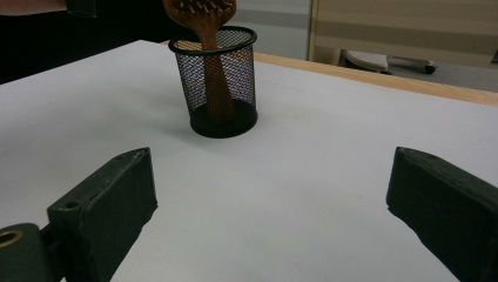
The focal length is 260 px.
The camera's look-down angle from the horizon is 37 deg.
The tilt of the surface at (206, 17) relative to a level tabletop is 86 deg.
